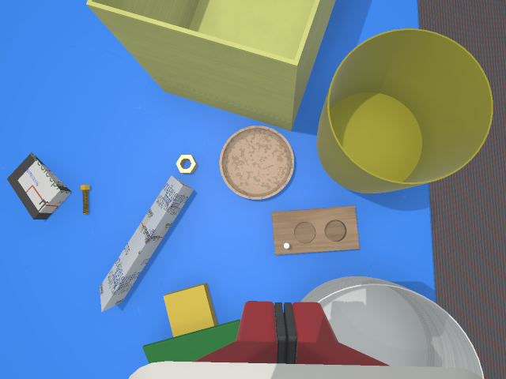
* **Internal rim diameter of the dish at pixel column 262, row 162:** 7.5 centimeters
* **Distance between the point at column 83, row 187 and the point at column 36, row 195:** 5.1 centimeters
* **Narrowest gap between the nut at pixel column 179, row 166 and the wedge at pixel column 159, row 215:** 0.9 centimeters
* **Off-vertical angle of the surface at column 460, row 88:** 0 degrees
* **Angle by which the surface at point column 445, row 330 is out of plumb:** 4 degrees
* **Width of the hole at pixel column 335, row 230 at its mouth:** 2.3 centimeters
